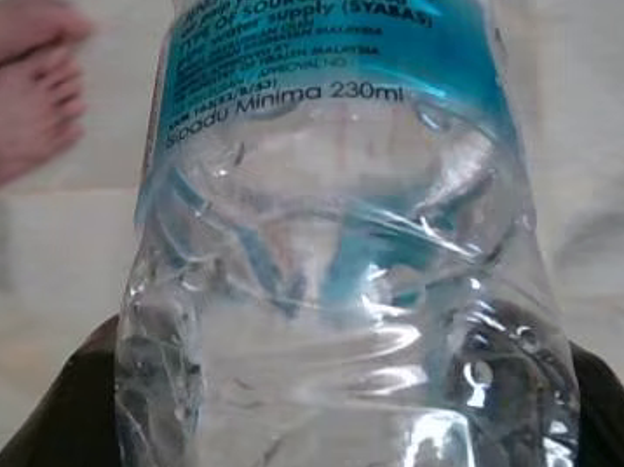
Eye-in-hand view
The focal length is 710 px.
Operator: whats closer to the camera the spot at x=584, y=295 or the spot at x=279, y=459
Format: JSON
Robot: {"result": "spot at x=279, y=459"}
Operator: whats closer to the camera the spot at x=352, y=98 or the spot at x=605, y=152
Format: JSON
Robot: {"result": "spot at x=352, y=98"}
Operator: What's the range from the camera to the spot at x=422, y=65, in inches? Format: JSON
Robot: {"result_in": 3.2}
